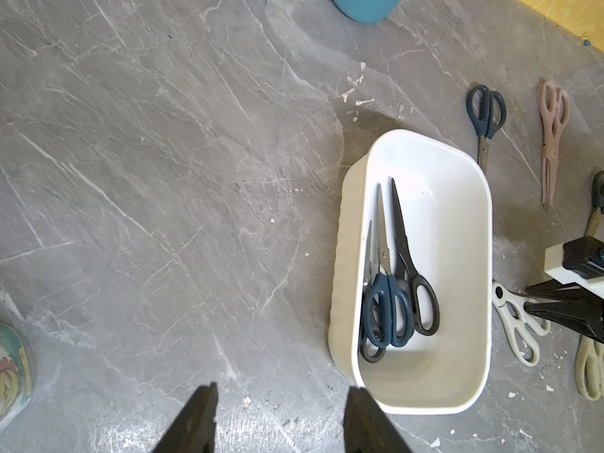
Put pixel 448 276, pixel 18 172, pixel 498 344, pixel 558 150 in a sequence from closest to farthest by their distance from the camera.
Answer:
pixel 18 172, pixel 448 276, pixel 498 344, pixel 558 150

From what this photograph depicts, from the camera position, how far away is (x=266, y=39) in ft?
1.08

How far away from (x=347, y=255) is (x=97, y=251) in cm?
22.2

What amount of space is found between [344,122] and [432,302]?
225 mm

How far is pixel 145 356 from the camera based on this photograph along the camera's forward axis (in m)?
0.24

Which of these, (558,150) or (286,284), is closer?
(286,284)

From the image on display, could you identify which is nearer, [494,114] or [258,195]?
[258,195]

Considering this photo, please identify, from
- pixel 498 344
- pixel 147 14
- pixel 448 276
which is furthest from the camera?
pixel 498 344

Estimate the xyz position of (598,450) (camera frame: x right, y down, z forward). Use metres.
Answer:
(0.433, 0.310, 0.480)

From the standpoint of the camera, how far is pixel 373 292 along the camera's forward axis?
0.33m

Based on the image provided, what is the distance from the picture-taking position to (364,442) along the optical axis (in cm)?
7.8

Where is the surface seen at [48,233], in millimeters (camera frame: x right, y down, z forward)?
(-201, 5, 224)

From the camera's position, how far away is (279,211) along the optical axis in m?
0.31

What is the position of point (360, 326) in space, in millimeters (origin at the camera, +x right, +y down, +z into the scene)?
(58, 95, 313)

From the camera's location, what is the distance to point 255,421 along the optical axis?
0.28 meters

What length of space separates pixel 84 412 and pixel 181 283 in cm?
11.6

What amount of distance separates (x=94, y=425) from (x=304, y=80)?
0.36 metres

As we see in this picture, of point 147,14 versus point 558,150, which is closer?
point 147,14

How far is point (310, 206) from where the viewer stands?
1.073 ft

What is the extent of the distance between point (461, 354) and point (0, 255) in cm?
42.9

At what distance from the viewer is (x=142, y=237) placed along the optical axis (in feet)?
0.83

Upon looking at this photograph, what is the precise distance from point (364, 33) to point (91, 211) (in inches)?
14.26

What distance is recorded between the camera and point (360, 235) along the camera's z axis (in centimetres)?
27.7
